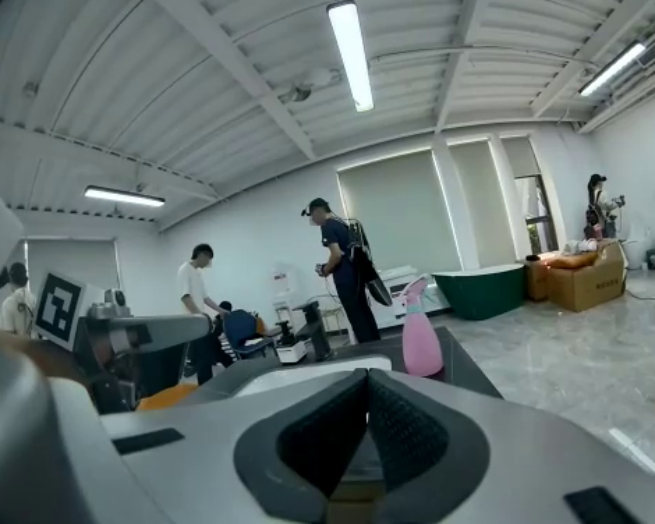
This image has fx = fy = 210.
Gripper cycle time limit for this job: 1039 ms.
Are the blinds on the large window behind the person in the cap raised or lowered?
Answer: Lowered
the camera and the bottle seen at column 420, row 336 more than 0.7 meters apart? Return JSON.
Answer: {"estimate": false}
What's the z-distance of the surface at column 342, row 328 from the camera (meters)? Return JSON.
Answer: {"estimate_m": 3.16}
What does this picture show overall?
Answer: A wide-angle view from a gripper shows a bright white room where several people stand or work among equipment, a pink spray bottle, a green tub and cardboard boxes.
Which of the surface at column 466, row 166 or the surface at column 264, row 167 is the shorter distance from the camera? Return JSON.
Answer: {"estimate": "surface at column 466, row 166"}
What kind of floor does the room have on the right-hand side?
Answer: The floor there is shiny and grey with a marbled look.
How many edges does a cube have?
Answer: A cube has 12 edges.
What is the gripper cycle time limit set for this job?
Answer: The gripper cycle time limit is 1039 ms.
